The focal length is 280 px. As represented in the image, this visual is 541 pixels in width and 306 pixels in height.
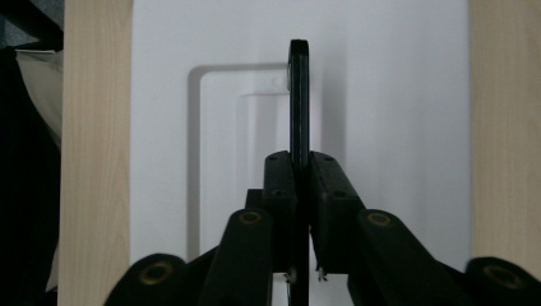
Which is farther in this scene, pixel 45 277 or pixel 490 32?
pixel 45 277

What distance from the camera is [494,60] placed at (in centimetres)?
27.4

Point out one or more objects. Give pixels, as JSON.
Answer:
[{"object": "handle", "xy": [299, 96]}]

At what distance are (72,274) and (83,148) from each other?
0.139 meters

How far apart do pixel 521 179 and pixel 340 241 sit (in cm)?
29.9

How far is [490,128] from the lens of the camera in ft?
0.897

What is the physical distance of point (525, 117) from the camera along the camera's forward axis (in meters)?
0.271

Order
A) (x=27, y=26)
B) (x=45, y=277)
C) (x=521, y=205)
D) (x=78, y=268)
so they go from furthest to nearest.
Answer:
(x=27, y=26) > (x=45, y=277) > (x=78, y=268) > (x=521, y=205)

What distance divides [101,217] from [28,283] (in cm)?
21.1

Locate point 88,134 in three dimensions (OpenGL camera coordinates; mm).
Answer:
(-200, 20, -303)

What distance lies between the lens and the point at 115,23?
0.303 meters

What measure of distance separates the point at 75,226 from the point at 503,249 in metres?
0.445

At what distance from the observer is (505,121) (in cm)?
27.2

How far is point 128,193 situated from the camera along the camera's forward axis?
29.8 cm

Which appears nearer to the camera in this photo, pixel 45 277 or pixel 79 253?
pixel 79 253

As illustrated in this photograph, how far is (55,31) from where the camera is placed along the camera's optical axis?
1.757 feet

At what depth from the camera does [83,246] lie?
30.2 cm

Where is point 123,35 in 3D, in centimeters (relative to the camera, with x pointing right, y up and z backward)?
(-16.1, 12.9, -30.2)
